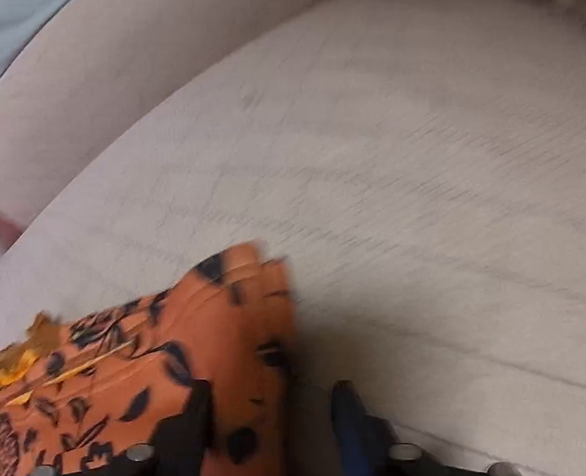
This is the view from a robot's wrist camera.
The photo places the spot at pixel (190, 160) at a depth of 26.8cm.
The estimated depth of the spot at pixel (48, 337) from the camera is 20.5cm.
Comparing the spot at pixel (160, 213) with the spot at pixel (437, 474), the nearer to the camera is the spot at pixel (437, 474).
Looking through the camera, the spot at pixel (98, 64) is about 35.5cm away.
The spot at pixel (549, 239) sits 12.2cm from the camera.
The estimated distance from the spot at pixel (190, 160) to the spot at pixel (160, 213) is 5.2cm.
